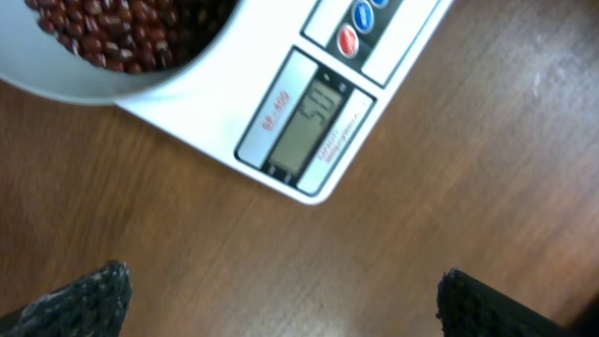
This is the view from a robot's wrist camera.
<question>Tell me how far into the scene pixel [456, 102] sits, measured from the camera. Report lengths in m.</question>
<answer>Roughly 0.204 metres</answer>
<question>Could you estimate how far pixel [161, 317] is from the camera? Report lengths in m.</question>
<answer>Roughly 0.231 metres</answer>
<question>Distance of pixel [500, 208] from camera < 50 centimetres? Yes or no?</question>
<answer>Yes</answer>
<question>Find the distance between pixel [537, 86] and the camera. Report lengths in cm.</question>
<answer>Roughly 20.4 centimetres</answer>
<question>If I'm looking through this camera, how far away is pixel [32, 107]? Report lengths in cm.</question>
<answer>Roughly 19.2 centimetres</answer>
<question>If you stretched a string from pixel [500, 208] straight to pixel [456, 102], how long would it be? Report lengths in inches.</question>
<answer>Roughly 3.1 inches</answer>
